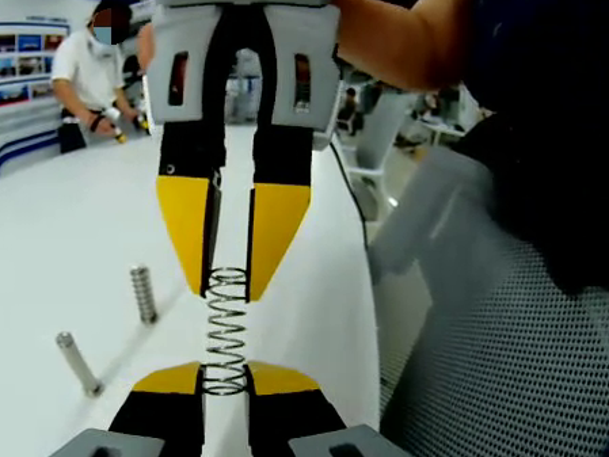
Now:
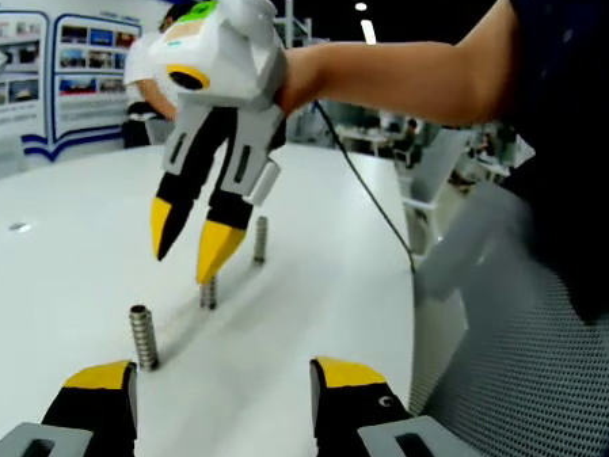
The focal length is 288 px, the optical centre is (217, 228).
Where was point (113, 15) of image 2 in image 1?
[40, 18]
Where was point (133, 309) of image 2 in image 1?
[58, 338]
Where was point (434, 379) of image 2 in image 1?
[402, 361]
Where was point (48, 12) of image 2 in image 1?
out of view
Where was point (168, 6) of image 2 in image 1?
[96, 2]
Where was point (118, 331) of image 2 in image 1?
[60, 359]
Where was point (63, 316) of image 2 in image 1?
[6, 350]
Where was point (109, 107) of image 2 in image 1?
[43, 113]
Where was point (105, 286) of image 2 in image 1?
[43, 310]
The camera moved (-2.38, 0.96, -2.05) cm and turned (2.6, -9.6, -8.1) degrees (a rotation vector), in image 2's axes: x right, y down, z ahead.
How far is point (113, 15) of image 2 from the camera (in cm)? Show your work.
Same point in image 1: (40, 18)
Lens distortion: too large to triangulate
Estimated depth: about 194.0 cm
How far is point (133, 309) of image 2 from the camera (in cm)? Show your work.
Same point in image 1: (58, 338)
Lens distortion: too large to triangulate
Estimated depth: about 18.0 cm
